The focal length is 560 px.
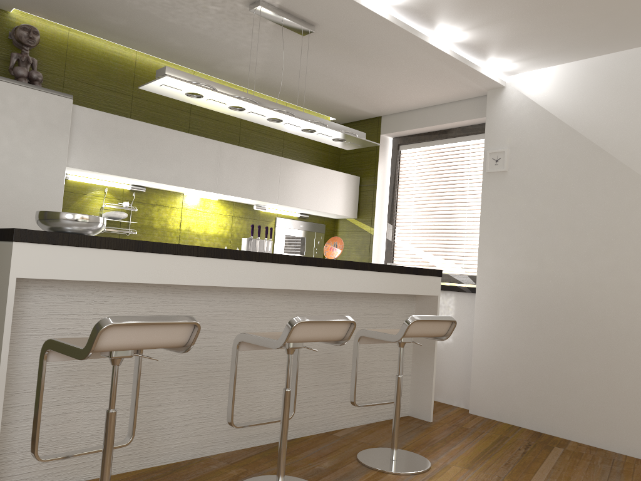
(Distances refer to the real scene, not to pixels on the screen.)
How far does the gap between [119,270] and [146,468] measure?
1059 millimetres

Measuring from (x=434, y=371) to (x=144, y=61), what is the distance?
333 centimetres

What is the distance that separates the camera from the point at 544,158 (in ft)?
13.9

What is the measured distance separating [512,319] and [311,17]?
8.75 ft

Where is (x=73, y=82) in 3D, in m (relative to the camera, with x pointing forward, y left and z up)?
(4.09, 1.82, 1.16)

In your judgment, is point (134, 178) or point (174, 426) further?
point (134, 178)

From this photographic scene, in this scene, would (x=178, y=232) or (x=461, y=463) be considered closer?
(x=461, y=463)

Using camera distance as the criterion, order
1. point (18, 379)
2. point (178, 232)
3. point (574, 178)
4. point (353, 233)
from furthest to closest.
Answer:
point (353, 233), point (178, 232), point (574, 178), point (18, 379)

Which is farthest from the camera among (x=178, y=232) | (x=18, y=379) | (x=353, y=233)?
(x=353, y=233)

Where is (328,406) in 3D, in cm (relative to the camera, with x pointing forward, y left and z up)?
(368, -5, -110)

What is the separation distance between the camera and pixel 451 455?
3381 millimetres

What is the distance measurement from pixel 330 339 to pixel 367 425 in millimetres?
1577

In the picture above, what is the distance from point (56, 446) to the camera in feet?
8.21

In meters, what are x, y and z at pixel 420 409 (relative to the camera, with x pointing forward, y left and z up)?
(4.20, -0.75, -1.28)

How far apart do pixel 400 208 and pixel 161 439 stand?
3.46 m

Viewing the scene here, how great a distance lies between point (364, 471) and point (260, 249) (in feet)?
8.34

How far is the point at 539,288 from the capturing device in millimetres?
4173

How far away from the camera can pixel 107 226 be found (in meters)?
4.28

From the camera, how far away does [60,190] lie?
359 centimetres

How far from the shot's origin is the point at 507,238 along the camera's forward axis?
4393 mm

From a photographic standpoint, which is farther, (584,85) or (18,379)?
(584,85)

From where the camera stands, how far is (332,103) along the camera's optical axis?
532 cm

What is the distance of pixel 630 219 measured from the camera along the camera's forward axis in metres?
3.76
